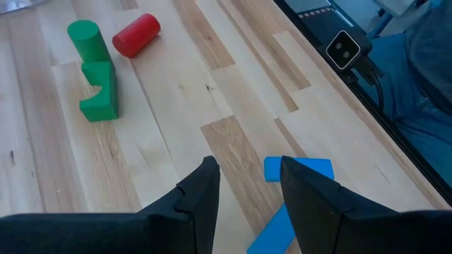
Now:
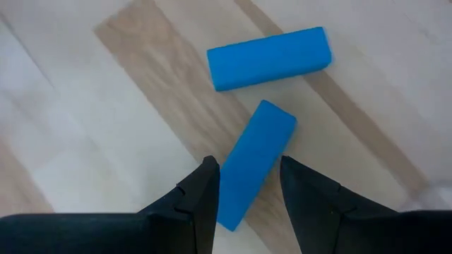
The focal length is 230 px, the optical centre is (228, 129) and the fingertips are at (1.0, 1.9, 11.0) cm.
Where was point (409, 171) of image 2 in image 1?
out of view
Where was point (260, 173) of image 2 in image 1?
[290, 237]
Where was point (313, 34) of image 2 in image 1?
[324, 162]
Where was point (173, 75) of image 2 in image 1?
[242, 166]
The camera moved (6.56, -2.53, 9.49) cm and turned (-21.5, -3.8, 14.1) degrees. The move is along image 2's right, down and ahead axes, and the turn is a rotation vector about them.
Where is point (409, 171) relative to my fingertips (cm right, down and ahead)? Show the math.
In image 1: out of view, so can't triangulate
Depth by eye ≈ 14.6 cm
Right of the camera ≈ 11.7 cm
Down from the camera ≈ 2.7 cm
Offset = (right, down, depth) - fingertips = (11.7, 2.7, 14.6) - (1.0, 1.9, 11.0) = (10.7, 0.8, 3.6) cm
Between the fingers? no
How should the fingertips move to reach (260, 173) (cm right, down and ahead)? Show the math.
In image 1: (290, 237)
Lens distortion: small
Without the rotation = (290, 237) rotated by (21.5, 3.8, -14.1) degrees = (314, 127)
Disparity in x = 314 - 260 = 54 px
Pixels from centre = 314 - 228 = 86 px
Depth = (focal length · move right - pixels from centre · move ahead) / disparity = (230 · 6.56 - 86 · 9.49) / 54 = (1508.8 - 816.14) / 54 = 692.66 / 54 = 12.8 cm
Right of the camera = (x - centre x) · depth / focal length = (260 - 228) · 12.8 / 230 = 1.8 cm
Down from the camera = (y - centre y) · depth / focal length = (173 - 129) · 12.8 / 230 = 2.4 cm
Offset = (right, down, depth) - fingertips = (1.8, 2.4, 12.8) - (1.0, 1.9, 11.0) = (0.8, 0.5, 1.8) cm
Between the fingers? no
